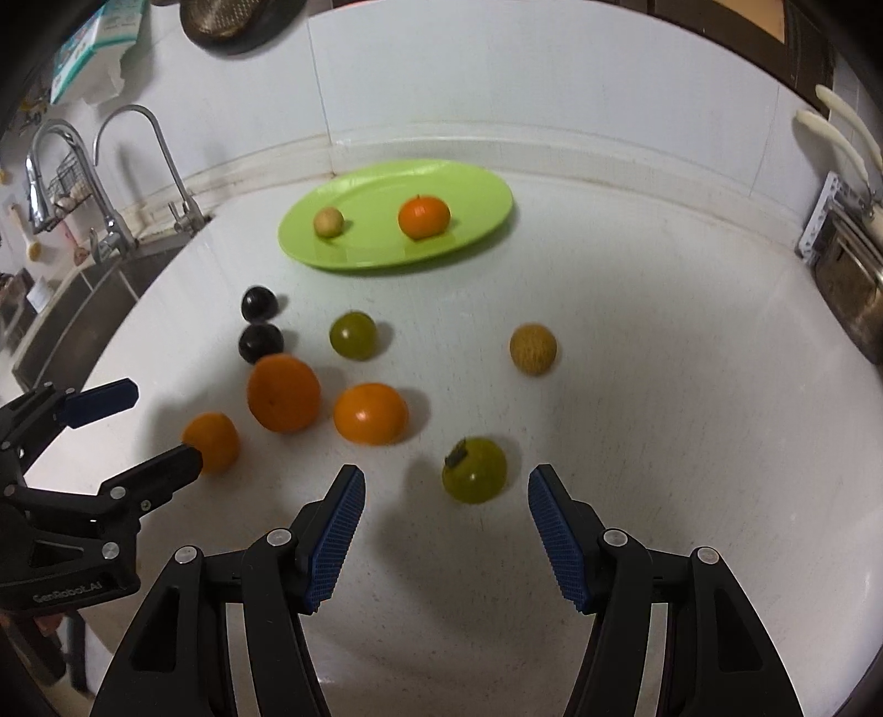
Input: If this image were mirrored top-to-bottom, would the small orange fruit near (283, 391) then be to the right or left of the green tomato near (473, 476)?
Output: Left
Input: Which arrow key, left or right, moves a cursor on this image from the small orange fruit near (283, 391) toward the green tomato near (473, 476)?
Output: Right
